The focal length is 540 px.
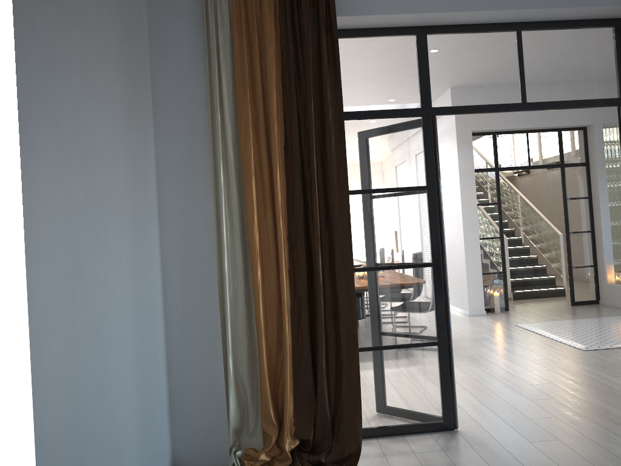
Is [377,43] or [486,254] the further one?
[486,254]

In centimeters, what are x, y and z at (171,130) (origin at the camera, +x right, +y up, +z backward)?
(-85, 54, -328)

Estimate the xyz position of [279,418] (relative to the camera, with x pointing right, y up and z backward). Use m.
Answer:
(-0.18, -1.17, -3.16)

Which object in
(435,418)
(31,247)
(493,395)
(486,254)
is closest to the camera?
(31,247)

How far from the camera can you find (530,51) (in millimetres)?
3670

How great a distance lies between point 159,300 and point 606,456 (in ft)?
8.84

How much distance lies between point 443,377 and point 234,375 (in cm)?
139

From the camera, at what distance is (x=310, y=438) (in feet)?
10.2

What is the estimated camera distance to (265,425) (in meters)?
3.12

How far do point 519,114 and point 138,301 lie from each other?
22.6 feet

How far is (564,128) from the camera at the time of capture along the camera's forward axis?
820 centimetres

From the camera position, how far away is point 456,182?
8.03 metres

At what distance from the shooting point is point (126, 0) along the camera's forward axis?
2.81 m

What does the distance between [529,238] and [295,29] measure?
8413mm

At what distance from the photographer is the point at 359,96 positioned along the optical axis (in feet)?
11.8

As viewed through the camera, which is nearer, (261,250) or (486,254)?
(261,250)

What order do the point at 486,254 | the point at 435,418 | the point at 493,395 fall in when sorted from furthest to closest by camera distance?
the point at 486,254, the point at 493,395, the point at 435,418

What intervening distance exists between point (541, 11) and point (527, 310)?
5.48 m

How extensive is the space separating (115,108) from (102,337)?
1.04m

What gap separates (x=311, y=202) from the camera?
3.25 metres

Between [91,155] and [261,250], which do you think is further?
[261,250]

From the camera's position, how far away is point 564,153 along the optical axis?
820 centimetres

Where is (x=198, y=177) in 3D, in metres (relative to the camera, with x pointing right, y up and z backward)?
(-0.69, 0.25, -3.28)
